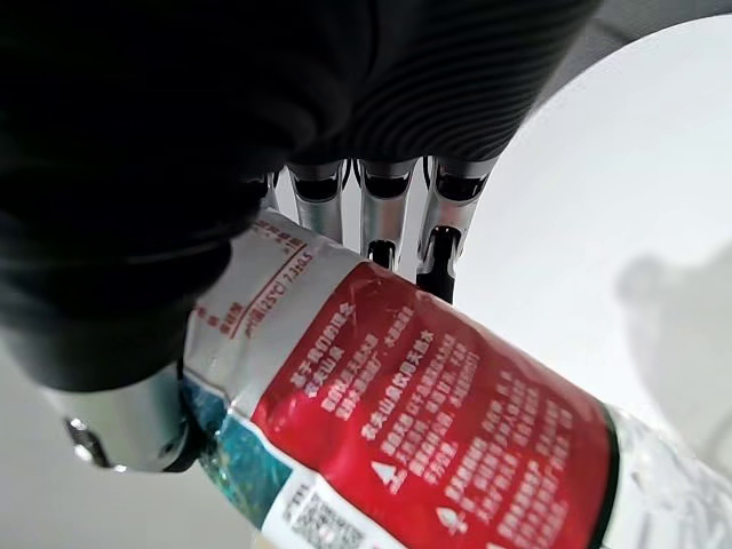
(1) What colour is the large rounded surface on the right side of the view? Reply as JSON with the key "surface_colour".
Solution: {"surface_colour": "white"}
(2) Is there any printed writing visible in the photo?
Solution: Yes, there is printed writing visible.
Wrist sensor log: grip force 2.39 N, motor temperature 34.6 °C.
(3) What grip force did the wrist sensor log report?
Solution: The reported grip force was 2.39 N.
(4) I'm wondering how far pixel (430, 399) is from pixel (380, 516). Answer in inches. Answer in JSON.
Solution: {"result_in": 1}
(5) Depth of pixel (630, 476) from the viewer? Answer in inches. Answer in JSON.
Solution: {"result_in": 3}
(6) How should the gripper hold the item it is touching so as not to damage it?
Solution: Gently, without squeezing hard.
